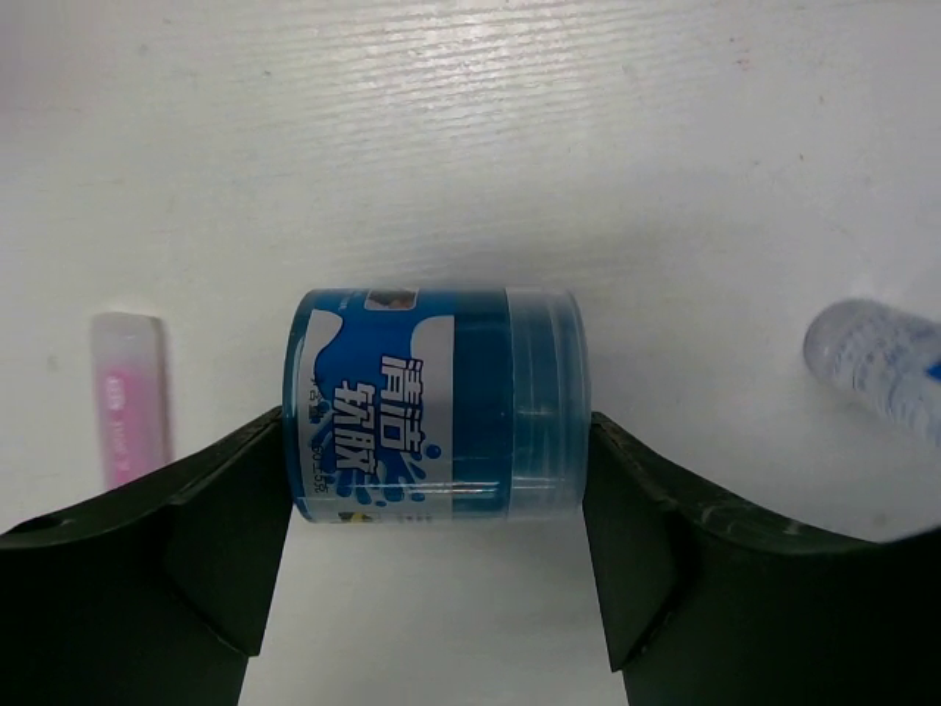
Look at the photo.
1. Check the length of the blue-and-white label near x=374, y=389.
5.4 cm
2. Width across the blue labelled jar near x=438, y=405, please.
6.8 cm
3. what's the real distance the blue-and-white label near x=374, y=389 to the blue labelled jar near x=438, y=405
1.4 cm
